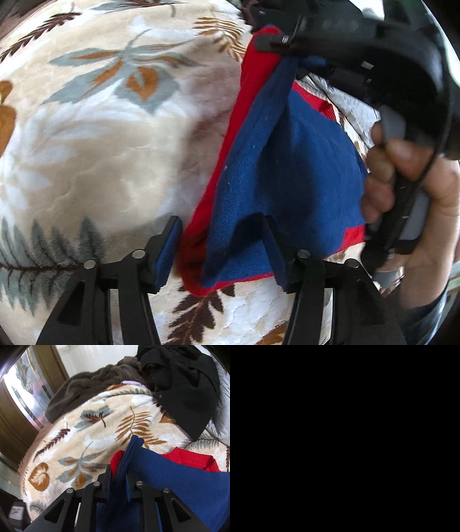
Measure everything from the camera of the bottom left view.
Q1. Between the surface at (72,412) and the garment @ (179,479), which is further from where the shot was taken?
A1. the surface at (72,412)

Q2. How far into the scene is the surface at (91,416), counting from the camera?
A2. approx. 31.8 centimeters

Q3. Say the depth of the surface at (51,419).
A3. approx. 37.9 centimeters

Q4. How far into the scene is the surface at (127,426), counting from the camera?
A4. approx. 25.6 centimeters

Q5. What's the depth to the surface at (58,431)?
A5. approx. 32.5 centimeters

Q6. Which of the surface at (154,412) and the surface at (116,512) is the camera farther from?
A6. the surface at (154,412)

